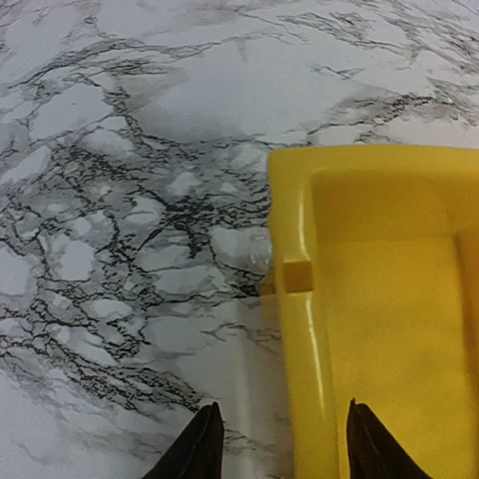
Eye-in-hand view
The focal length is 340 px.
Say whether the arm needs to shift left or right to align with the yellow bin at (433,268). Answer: I'm going with right.
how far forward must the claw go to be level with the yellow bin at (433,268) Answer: Close to 0.080 meters.
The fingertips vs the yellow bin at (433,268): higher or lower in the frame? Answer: In the frame, the fingertips appear lower than the yellow bin at (433,268).
